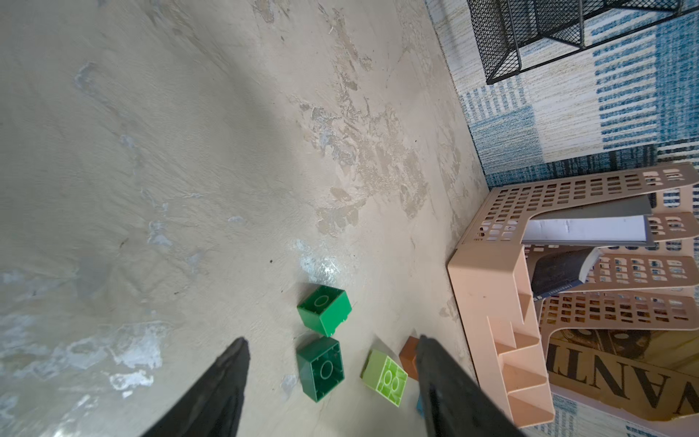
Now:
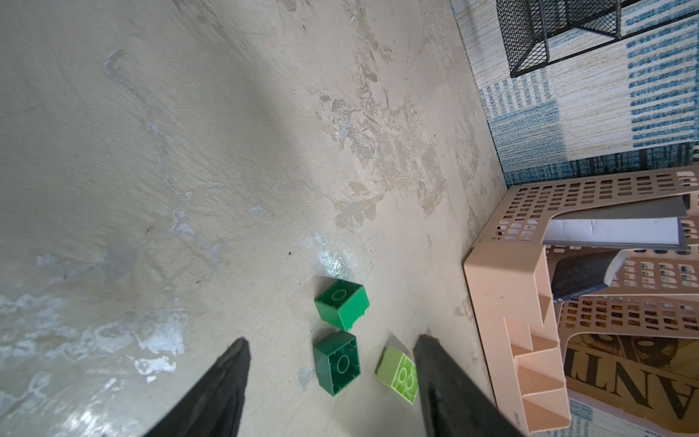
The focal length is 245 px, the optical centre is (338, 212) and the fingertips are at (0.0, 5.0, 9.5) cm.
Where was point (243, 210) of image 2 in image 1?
[222, 220]
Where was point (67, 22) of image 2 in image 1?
[36, 37]
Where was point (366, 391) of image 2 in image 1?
[352, 395]
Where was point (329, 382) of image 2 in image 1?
[312, 388]
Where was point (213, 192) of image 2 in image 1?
[190, 203]
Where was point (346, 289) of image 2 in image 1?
[328, 295]
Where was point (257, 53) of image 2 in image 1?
[235, 64]
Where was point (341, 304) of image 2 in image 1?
[323, 310]
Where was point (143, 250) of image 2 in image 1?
[117, 264]
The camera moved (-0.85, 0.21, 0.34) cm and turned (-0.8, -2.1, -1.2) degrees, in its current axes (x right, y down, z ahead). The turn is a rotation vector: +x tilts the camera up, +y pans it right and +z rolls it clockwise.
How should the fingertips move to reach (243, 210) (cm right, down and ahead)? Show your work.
Same point in image 1: (222, 220)
Lens distortion: small
Without the rotation = (222, 220) rotated by (0.8, 2.1, 1.2) degrees = (233, 214)
Parallax in x = 233 - 243 = -10 px
Pixels from centre = 233 - 338 = -105 px
Depth = (focal length * move right - pixels from centre * move ahead) / parallax = (245 * (-0.85) - (-105) * 0.34) / (-10) = (-208.25 - (-35.7)) / (-10) = -172.55 / (-10) = 17.3 cm
Right of the camera = (x - centre x) * depth / focal length = (243 - 338) * 17.3 / 245 = -6.7 cm
Down from the camera = (y - centre y) * depth / focal length = (210 - 212) * 17.3 / 245 = -0.1 cm
From the fingertips = (right, down, depth) - fingertips = (-6.7, -0.1, 17.3) - (0.0, 5.0, 9.5) = (-6.7, -5.1, 7.8) cm
Between the fingers? no
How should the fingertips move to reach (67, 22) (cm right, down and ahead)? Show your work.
Same point in image 1: (36, 37)
Lens distortion: small, but non-square pixels can throw off triangulation
Depth ~ 11.8 cm
Right of the camera ~ -13.1 cm
Down from the camera ~ -8.6 cm
From the fingertips = (right, down, depth) - fingertips = (-13.1, -8.6, 11.8) - (0.0, 5.0, 9.5) = (-13.1, -13.6, 2.3) cm
Between the fingers? no
